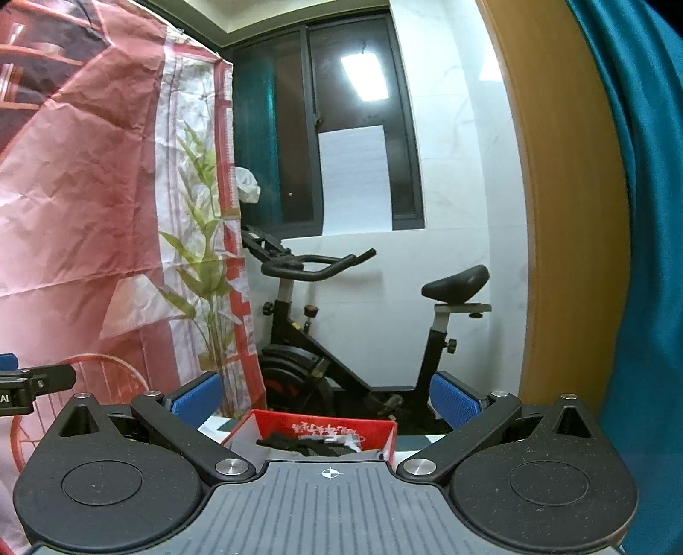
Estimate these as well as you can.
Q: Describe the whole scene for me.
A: A gripper with two dark arms and blue pads reaches into a room from the bottom of the view, with an open red-rimmed box holding dark items just beyond it. Behind the box, a black exercise bike stands against a white tiled wall below a dark-framed window. A pinkish-red printed cloth with a leafy plant design hangs on the left, and a teal curtain hangs on the right beside a tan panel.
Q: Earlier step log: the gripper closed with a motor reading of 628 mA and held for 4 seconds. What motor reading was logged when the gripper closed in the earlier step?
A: The logged motor reading was 628 mA.
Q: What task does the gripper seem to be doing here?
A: Possibly approaching an open box
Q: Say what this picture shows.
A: A two-fingered gripper faces an open red box in a room with an exercise bike, a window and hanging fabrics.
Q: As seen in the photo, which lies farther from the camera: the black exercise bike near [328, 360] or the red box near [320, 427]?
A: the black exercise bike
